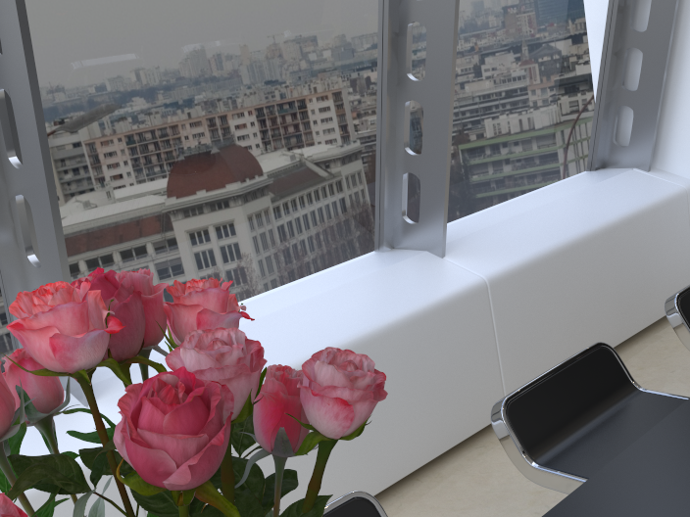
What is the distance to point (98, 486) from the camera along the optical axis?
7.90 ft

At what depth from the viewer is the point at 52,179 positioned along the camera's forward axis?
7.58 feet

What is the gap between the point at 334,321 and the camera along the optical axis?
10.0ft

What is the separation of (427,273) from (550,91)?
1338 millimetres

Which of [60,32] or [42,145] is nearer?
[42,145]

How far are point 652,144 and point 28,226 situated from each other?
3.11 metres

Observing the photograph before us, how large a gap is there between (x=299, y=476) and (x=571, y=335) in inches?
59.1

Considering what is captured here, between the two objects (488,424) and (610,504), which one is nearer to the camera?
(610,504)

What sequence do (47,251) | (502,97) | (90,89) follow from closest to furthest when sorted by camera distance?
(47,251)
(90,89)
(502,97)

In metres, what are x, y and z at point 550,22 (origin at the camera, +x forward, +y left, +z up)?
(3.99, -0.95, 1.09)

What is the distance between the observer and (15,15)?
7.00 feet

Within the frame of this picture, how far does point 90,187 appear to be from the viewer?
2734mm

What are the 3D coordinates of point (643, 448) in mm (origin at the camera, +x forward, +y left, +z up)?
(1390, -490, -313)

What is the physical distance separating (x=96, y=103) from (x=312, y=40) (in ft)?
2.73

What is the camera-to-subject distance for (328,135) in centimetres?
331

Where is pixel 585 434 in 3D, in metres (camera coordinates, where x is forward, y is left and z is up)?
(1.72, -0.49, -0.36)

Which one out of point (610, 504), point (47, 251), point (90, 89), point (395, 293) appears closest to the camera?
point (610, 504)

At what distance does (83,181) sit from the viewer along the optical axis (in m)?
2.71

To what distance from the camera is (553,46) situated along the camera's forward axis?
160 inches

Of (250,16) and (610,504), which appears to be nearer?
(610,504)

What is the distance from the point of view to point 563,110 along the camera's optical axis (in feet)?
14.1

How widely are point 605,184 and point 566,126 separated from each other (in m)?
0.36

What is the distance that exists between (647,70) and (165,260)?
266 centimetres
